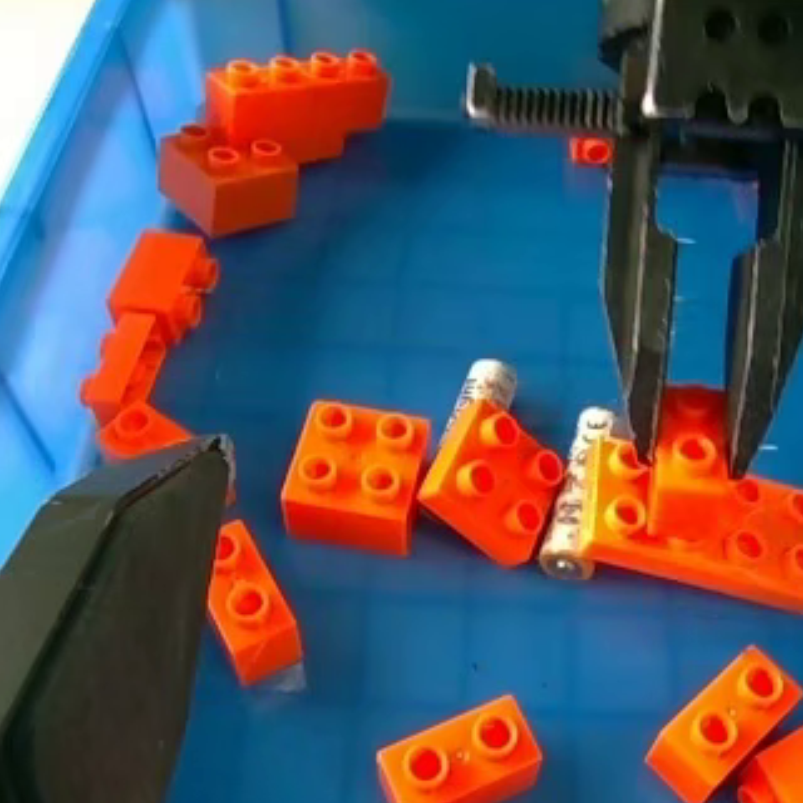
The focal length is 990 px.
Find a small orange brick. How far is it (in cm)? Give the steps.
Position in the image: (490, 483)
Edge pixels: (445, 445), (546, 520)
Span in the image = √((546 − 445)² + (520 − 445)²) = 126 px
True span ≈ 2.8 cm
Depth = focal length × true span ÷ span in the image = 990 × 2.8 ÷ 126 = 22.0 cm
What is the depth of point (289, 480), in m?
0.219
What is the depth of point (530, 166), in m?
0.312
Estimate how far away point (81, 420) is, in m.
0.231
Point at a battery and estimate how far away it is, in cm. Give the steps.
Position in the image: (563, 558)
Edge pixels: (564, 579), (591, 408)
Span in the image = √((591 − 564)² + (579 − 408)²) = 173 px
True span ≈ 4.2 cm
Depth = focal length × true span ÷ span in the image = 990 × 4.2 ÷ 173 = 24.0 cm
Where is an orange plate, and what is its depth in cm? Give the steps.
Position in the image: (473, 759)
Edge pixels: (386, 800), (533, 736)
Span in the image = √((533 − 386)² + (800 − 736)²) = 160 px
True span ≈ 3.0 cm
Depth = focal length × true span ÷ span in the image = 990 × 3.0 ÷ 160 = 18.6 cm
